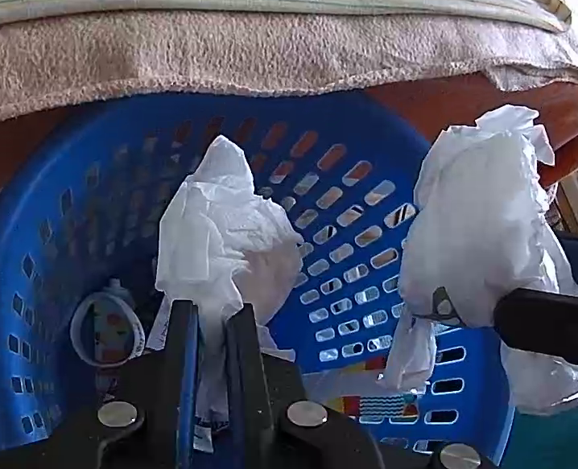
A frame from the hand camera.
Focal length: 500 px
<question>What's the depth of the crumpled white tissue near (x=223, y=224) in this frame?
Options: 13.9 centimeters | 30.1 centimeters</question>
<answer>13.9 centimeters</answer>
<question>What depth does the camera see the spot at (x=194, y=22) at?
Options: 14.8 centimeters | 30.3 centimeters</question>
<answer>14.8 centimeters</answer>
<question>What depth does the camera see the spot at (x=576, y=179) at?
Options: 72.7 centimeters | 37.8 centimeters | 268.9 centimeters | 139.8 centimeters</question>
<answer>72.7 centimeters</answer>
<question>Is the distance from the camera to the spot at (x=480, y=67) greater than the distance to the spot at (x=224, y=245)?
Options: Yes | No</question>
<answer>Yes</answer>
